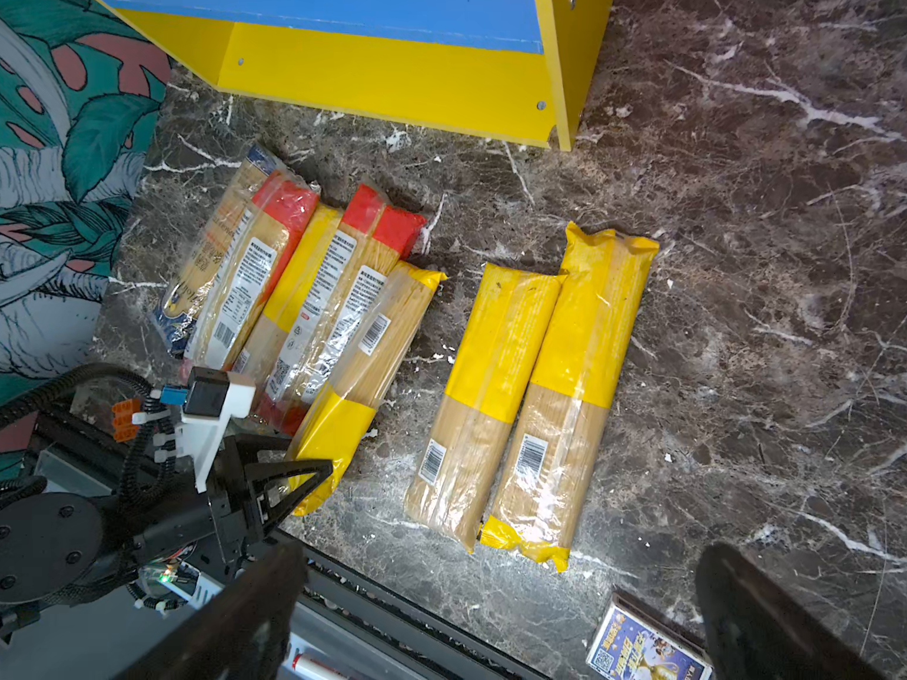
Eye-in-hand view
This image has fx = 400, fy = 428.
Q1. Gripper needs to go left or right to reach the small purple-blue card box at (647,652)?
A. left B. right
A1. B

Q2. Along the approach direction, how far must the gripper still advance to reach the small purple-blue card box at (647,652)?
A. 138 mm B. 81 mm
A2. A

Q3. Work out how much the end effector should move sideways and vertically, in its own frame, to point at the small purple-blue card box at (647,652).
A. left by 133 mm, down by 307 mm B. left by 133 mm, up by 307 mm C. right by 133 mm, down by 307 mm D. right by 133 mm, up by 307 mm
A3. C

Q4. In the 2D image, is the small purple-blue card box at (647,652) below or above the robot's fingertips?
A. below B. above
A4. A

